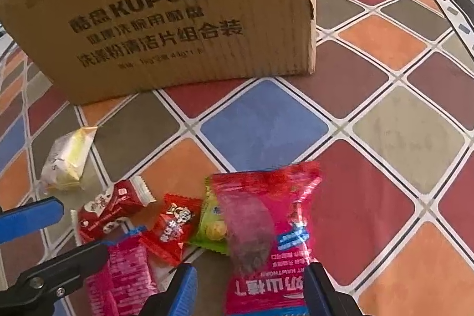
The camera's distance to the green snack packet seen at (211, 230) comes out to 14.7 cm.
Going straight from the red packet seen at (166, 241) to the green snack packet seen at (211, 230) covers 2.7 cm.
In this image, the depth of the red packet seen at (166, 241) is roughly 15.0 cm.
